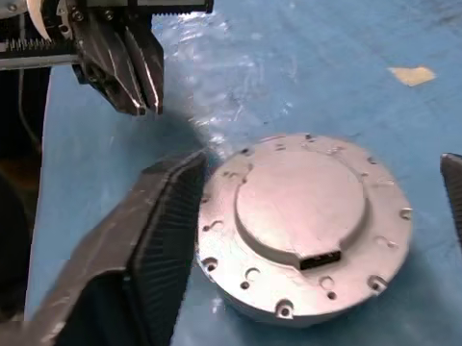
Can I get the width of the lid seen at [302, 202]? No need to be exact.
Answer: about 9 cm
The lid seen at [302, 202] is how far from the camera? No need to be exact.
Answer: about 16 cm
